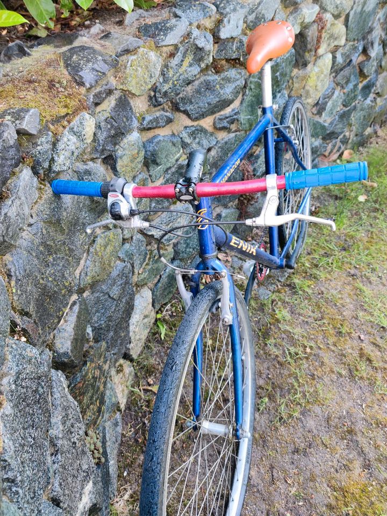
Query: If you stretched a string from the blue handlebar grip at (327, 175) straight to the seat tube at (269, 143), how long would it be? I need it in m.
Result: 0.63 metres
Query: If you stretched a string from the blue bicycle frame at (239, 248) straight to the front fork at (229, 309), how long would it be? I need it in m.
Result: 0.16 metres
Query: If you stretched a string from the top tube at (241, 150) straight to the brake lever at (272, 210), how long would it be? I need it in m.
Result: 0.40 metres
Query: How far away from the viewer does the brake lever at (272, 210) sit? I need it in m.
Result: 1.08 metres
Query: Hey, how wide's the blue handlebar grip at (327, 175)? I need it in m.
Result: 0.03 metres
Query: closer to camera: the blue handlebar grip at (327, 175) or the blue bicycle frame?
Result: the blue handlebar grip
